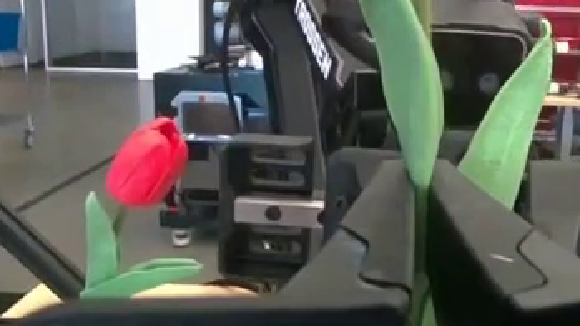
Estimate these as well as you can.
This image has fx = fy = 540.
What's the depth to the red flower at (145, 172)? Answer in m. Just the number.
0.251
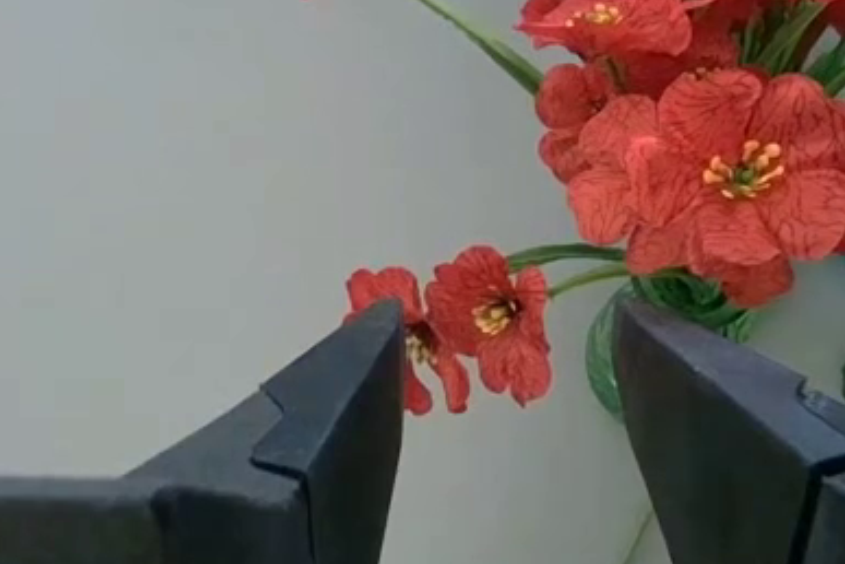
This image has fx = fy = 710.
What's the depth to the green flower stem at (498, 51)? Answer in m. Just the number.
0.229
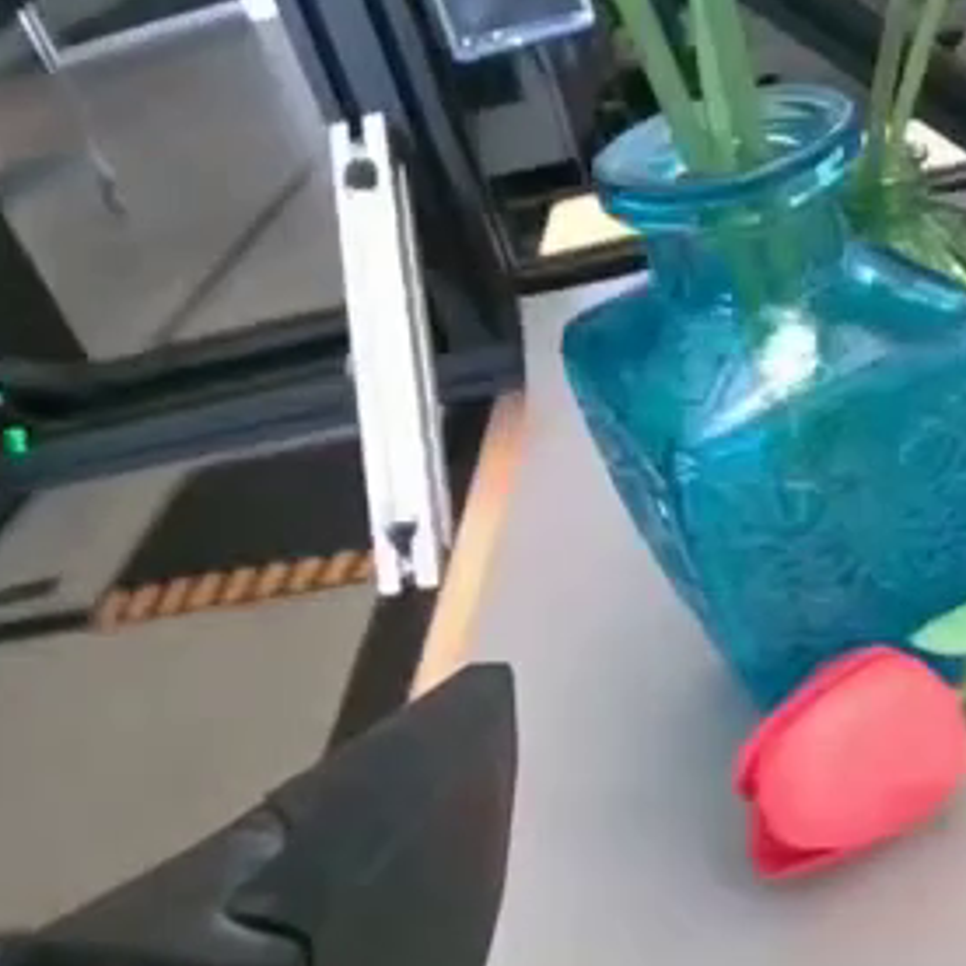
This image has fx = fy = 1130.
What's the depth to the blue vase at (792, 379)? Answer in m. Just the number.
0.190
